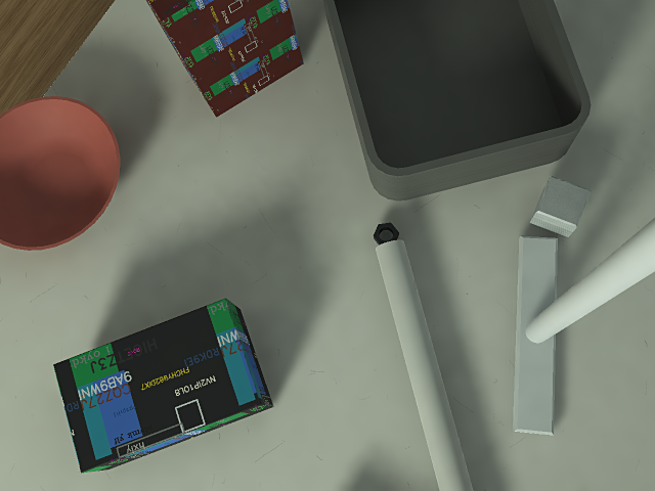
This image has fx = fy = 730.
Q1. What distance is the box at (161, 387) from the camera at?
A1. 566 mm.

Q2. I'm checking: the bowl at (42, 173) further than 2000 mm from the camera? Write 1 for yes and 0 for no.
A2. 0

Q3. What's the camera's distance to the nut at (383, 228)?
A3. 634 mm.

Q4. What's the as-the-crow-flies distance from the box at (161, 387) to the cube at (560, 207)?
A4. 350 mm.

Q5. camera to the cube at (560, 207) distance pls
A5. 597 mm.

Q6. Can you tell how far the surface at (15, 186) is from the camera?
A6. 679 mm.

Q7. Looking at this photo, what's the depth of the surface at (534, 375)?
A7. 587 mm.

